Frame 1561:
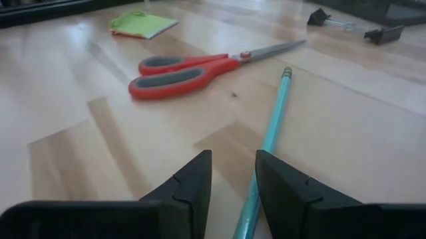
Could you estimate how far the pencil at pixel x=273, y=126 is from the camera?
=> 13.9 cm
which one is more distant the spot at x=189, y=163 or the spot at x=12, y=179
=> the spot at x=12, y=179
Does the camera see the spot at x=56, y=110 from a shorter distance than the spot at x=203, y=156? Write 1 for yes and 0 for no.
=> 0
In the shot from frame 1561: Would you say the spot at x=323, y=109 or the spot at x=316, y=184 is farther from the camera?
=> the spot at x=323, y=109
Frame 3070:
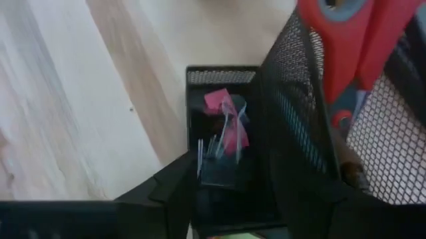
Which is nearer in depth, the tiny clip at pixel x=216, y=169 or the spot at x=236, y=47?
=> the tiny clip at pixel x=216, y=169
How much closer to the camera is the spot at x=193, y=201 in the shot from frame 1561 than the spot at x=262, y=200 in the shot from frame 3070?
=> 9.8 cm
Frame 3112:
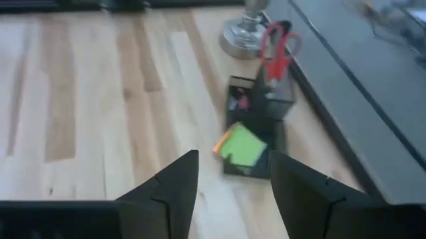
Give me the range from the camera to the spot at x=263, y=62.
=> 40.3 cm
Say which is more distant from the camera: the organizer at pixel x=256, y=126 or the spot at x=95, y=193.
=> the organizer at pixel x=256, y=126
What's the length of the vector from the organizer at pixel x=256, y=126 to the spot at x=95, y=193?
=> 31.1 cm
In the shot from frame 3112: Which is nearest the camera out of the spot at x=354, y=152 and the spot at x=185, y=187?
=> the spot at x=185, y=187
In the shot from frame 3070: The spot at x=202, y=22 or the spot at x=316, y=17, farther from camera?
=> the spot at x=202, y=22
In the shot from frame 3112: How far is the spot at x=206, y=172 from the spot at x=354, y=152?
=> 30.4 cm
